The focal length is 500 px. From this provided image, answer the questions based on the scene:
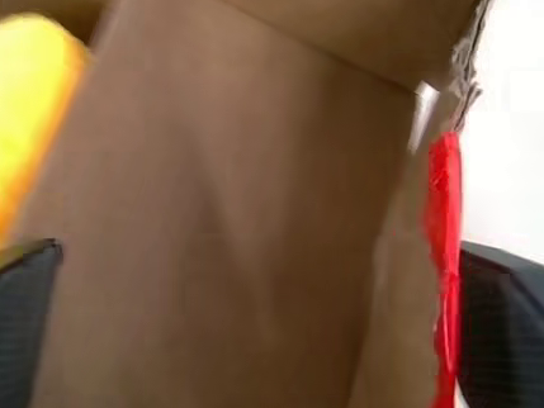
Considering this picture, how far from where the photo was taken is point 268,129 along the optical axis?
15.0 cm

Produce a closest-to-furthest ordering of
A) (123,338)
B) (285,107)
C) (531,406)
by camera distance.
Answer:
(531,406) → (123,338) → (285,107)

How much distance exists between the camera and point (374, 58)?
0.165 m

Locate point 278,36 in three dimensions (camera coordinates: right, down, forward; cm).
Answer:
(0.2, -5.3, 15.9)

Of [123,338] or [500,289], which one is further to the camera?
[123,338]

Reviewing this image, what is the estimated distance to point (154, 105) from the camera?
13.4 cm

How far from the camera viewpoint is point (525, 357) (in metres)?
0.071

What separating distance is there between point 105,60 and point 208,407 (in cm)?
9.2

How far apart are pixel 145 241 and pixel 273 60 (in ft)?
0.233

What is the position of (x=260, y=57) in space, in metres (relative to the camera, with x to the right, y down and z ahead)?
(-0.004, -0.045, 0.155)

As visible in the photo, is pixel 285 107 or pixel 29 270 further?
pixel 285 107

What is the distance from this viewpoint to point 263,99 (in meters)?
0.152

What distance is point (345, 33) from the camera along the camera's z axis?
0.158 metres

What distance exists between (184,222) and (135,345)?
0.034 m

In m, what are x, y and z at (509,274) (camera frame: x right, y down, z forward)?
(0.035, 0.010, 0.077)

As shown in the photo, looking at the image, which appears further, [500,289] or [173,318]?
[173,318]

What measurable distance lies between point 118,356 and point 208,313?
2.6cm

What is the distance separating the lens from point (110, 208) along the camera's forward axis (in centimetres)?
12.1

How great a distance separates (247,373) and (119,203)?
54 millimetres

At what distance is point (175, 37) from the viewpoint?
0.463ft

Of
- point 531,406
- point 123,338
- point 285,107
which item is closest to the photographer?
point 531,406

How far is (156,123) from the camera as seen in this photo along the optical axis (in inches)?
5.24

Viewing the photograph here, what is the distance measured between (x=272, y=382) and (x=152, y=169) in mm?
63
